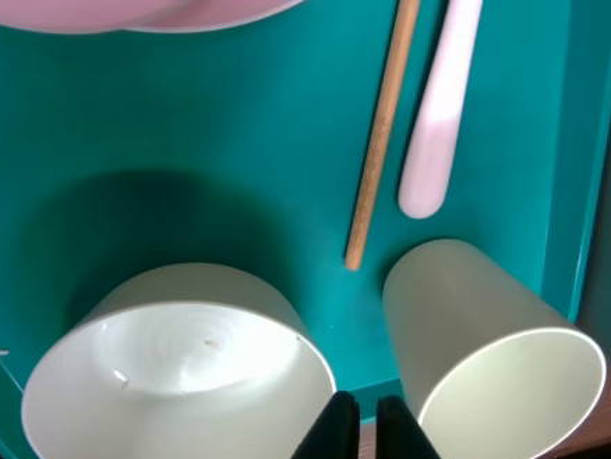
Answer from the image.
Is the teal tray @ x=133, y=152 closer to the right or left edge of the photo? Answer in JSON.
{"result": "left"}
The teal tray @ x=133, y=152 would vanish from the frame earliest under a pan in which direction, left or right? Answer in JSON.
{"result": "right"}
